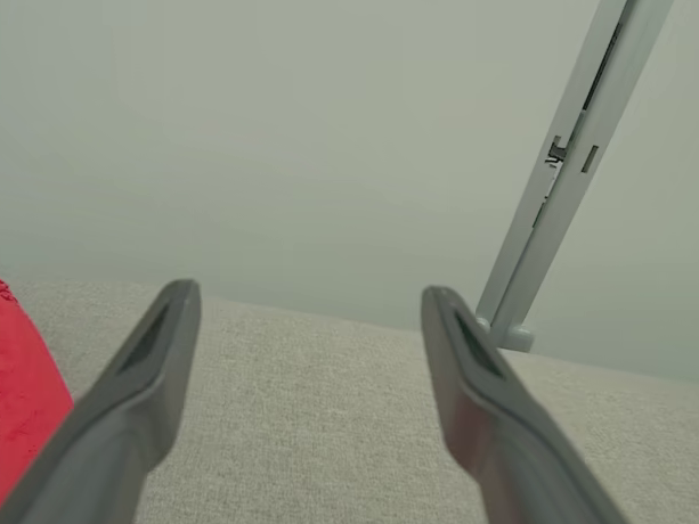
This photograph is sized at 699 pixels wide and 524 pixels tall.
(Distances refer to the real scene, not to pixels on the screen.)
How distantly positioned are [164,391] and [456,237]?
66.6 cm

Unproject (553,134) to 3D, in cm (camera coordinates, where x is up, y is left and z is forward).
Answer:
(14.9, -23.7, 68.0)

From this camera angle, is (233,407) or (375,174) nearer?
(233,407)

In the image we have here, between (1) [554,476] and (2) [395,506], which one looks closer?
(1) [554,476]

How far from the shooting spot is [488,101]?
0.66m

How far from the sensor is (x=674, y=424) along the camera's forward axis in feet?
1.36

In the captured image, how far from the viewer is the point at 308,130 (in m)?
0.64

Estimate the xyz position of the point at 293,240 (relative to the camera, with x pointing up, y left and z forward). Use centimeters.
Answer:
(2.7, 7.2, 69.9)

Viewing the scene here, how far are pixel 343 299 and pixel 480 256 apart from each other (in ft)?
0.60

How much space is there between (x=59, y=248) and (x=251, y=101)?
0.31 metres

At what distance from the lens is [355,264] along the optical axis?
0.72m

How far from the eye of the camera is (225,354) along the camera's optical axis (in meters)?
0.34

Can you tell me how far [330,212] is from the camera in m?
0.69

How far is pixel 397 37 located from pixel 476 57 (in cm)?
9.1

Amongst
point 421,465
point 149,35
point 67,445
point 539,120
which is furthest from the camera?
point 539,120

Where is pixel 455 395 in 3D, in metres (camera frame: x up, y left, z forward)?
(-0.020, -0.015, 0.083)

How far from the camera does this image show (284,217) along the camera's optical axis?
684mm

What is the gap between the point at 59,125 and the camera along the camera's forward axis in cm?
61.0

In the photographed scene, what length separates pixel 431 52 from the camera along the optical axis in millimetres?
625

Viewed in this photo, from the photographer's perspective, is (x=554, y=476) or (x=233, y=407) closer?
(x=554, y=476)

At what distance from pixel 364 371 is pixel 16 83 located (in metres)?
0.52

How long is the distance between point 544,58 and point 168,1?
16.34 inches

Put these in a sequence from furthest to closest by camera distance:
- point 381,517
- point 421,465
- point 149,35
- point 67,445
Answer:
point 149,35 → point 421,465 → point 381,517 → point 67,445
